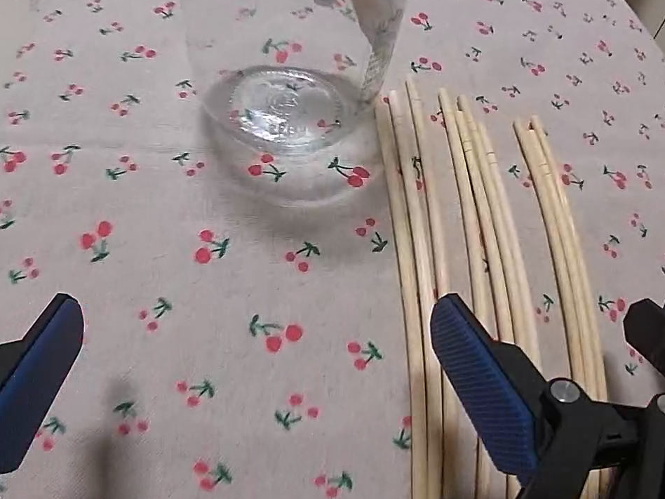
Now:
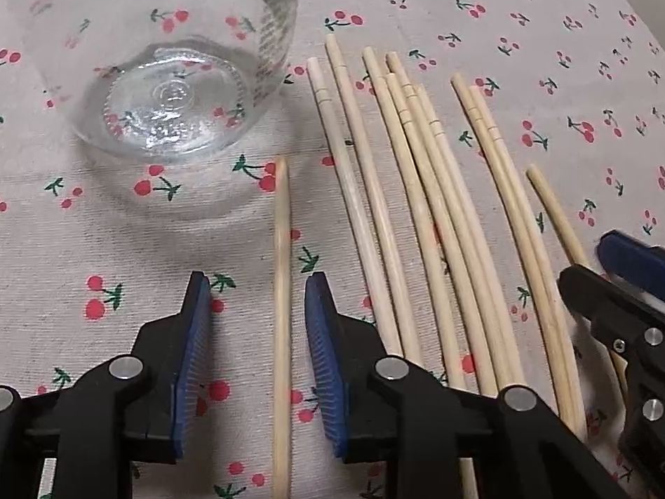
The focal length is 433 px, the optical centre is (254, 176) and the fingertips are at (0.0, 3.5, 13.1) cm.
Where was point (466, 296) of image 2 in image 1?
[500, 293]
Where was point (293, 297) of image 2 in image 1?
[364, 269]
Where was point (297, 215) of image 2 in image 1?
[374, 208]
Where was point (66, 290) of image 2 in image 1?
[180, 238]
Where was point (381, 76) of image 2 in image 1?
[451, 113]
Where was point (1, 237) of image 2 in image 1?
[129, 190]
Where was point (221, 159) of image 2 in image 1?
[319, 158]
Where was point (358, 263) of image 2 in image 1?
[413, 251]
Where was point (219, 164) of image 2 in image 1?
[318, 161]
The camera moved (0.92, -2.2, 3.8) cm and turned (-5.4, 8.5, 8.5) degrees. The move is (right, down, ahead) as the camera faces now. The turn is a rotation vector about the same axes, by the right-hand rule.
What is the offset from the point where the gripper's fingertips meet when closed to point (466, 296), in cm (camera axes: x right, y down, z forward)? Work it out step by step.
Match in image 1: (500, 293)
Lens distortion: large, but it has little effect on this depth
With the camera's turn undone = (500, 293) rotated by (5.4, -8.5, -8.5) degrees = (428, 214)
Shift in y = 214 − 296 = -82 px
Pixels from centre = 214 − 176 = 38 px
Depth = (focal length × move down − pixels from centre × move ahead) / shift = (433 × (-2.2) − 38 × 3.8) / (-82) = (-952.6 − 144.4) / (-82) = -1097 / (-82) = 13.4 cm
Right of the camera ≈ 7.4 cm
Down from the camera ≈ 4.2 cm
From the fingertips = (right, down, depth) − fingertips = (7.4, 4.2, 13.4) − (0.0, 3.5, 13.1) = (7.4, 0.7, 0.3) cm
Between the fingers? no
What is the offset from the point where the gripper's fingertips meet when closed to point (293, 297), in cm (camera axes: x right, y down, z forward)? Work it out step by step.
Match in image 1: (364, 269)
Lens distortion: small
With the camera's turn undone = (364, 269) rotated by (5.4, -8.5, -8.5) degrees = (306, 213)
Shift in y = 213 − 297 = -84 px
Pixels from centre = 213 − 176 = 37 px
Depth = (focal length × move down − pixels from centre × move ahead) / shift = (433 × (-2.2) − 37 × 3.8) / (-84) = (-952.6 − 140.6) / (-84) = -1093.2 / (-84) = 13.0 cm
Right of the camera = (x − centre x) × depth / focal length = (293 − 254) × 13.0 / 433 = 1.2 cm
Down from the camera = (y − centre y) × depth / focal length = (297 − 176) × 13.0 / 433 = 3.6 cm
From the fingertips = (right, down, depth) − fingertips = (1.2, 3.6, 13.0) − (0.0, 3.5, 13.1) = (1.2, 0.1, -0.1) cm
Between the fingers? yes
